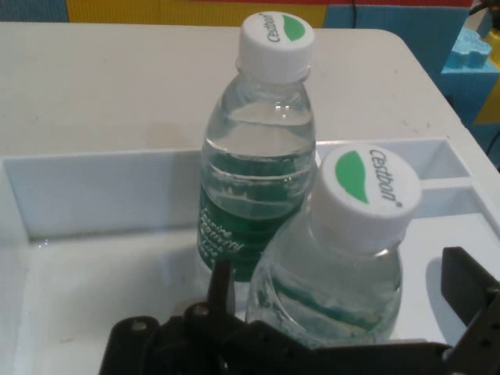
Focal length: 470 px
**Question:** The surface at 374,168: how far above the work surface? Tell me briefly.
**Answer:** It's 19.1 cm up.

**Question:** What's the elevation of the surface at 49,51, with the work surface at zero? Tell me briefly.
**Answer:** Its height is 0.0 cm.

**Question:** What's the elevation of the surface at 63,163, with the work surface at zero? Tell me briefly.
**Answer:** Its height is 7.6 cm.

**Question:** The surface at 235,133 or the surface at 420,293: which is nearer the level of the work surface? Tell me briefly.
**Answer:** The surface at 420,293 is lower.

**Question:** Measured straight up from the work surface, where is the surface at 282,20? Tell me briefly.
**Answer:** Its height is 19.1 cm.

